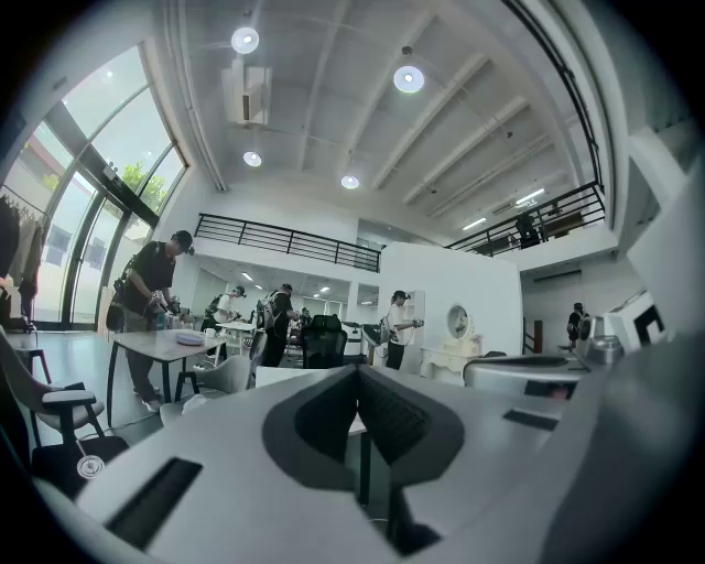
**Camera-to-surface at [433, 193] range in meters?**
5.60 meters

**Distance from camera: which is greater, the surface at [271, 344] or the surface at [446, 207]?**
the surface at [446, 207]

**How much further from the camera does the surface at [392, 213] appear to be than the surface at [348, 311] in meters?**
1.25 meters

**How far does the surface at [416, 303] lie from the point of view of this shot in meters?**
3.29 meters

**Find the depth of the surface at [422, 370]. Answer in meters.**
2.59 meters

